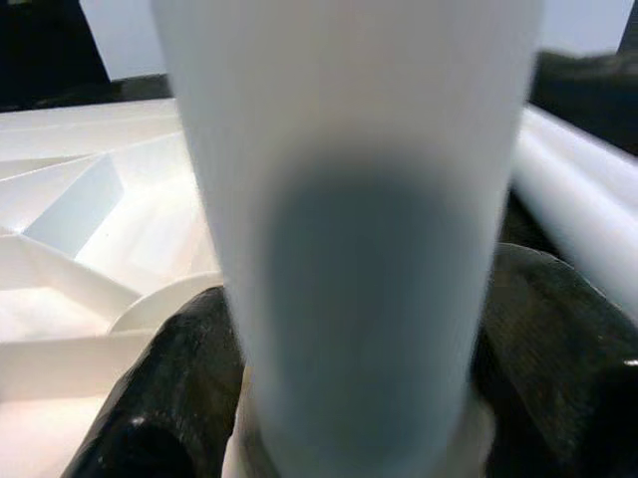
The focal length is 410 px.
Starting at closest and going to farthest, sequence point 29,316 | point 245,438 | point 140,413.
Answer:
point 140,413 → point 245,438 → point 29,316

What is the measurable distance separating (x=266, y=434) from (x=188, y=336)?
0.025 metres

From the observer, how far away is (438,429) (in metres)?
0.068

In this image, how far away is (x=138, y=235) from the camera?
23.1cm

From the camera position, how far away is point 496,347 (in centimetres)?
7.1

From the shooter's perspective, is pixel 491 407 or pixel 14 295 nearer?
pixel 491 407

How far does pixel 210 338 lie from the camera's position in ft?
0.226

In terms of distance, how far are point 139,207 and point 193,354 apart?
0.216m

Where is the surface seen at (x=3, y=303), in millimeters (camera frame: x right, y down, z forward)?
(-139, 30, 176)

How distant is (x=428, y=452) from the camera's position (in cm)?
6.8

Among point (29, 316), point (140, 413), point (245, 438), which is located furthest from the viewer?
point (29, 316)

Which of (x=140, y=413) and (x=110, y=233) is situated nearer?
(x=140, y=413)

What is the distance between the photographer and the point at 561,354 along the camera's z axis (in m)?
0.062

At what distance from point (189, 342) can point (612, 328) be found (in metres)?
0.064

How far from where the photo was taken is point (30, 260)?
18.3 centimetres

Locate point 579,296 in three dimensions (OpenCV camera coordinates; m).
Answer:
(0.041, 0.010, 0.063)

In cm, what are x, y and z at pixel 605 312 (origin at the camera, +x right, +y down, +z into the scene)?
(4.3, 1.2, 6.0)

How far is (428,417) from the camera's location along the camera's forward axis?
2.58 inches

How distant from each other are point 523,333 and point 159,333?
0.201 ft

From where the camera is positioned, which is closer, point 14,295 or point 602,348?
point 602,348

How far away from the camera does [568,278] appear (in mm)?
67
